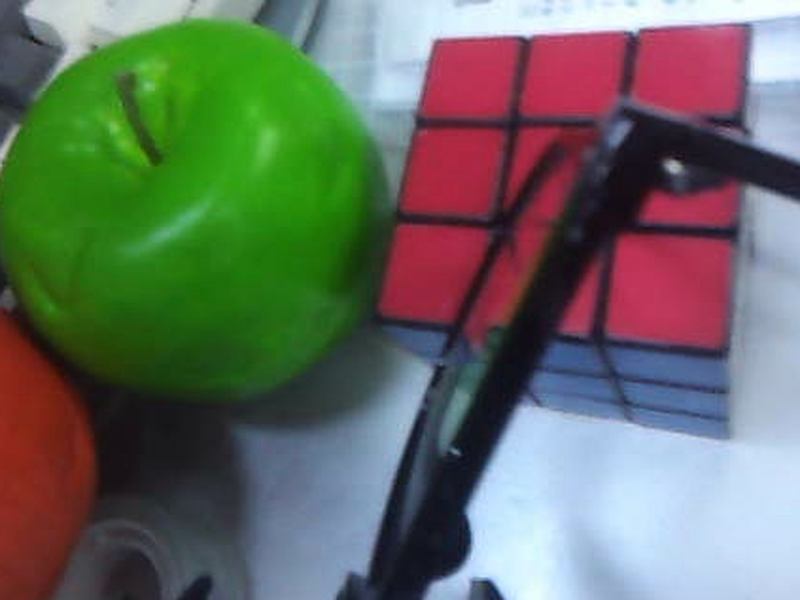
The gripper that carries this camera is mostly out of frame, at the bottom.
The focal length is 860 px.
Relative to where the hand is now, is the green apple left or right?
Left.
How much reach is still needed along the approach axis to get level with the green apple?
2.9 inches.
